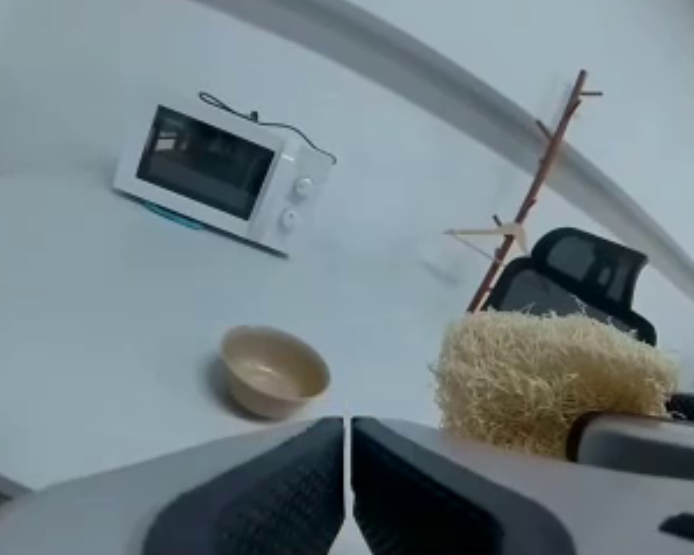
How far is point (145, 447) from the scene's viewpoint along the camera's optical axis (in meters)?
0.23

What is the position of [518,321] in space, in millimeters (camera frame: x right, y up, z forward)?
(65, -17, 126)

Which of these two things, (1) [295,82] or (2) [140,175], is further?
(1) [295,82]

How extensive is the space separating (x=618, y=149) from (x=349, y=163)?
1200 mm

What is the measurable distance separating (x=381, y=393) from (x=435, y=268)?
104.3cm

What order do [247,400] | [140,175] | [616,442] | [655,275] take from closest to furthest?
[616,442], [247,400], [140,175], [655,275]

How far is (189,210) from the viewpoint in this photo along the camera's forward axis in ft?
2.32

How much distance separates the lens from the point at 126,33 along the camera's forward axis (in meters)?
0.90

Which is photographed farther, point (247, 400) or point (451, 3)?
point (451, 3)

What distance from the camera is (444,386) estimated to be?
129mm

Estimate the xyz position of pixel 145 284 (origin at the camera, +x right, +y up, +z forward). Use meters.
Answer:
(-0.273, -0.012, 0.435)

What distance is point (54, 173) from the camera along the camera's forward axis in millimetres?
615

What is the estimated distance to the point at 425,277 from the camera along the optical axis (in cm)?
144.0

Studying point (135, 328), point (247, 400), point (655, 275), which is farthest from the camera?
point (655, 275)

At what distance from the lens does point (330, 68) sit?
3.535 feet

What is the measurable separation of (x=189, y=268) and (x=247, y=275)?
112 millimetres

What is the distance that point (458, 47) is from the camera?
1002 millimetres

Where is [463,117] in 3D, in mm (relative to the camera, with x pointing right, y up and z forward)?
(447, 609, 1223)

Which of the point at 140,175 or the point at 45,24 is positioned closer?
the point at 140,175

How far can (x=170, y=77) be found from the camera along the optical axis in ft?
3.23

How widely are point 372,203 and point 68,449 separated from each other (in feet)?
3.90

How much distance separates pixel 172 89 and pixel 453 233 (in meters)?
1.13

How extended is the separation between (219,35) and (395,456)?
4.251 feet
